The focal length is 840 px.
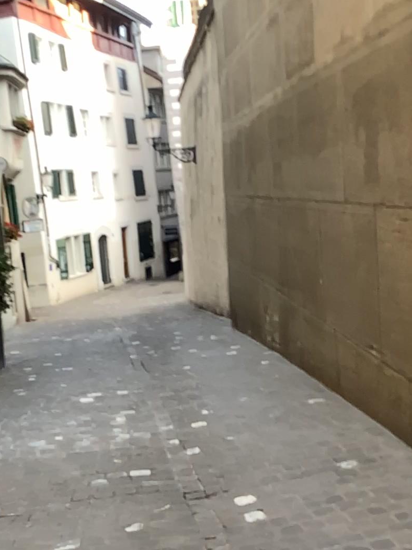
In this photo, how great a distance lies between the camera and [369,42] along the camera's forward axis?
4599mm

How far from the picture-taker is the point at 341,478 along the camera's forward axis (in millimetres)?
4002

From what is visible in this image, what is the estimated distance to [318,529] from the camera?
340cm

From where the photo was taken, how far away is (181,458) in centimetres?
463

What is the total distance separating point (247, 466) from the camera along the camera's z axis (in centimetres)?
436

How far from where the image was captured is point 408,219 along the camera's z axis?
166 inches

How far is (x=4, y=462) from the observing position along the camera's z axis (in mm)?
4843
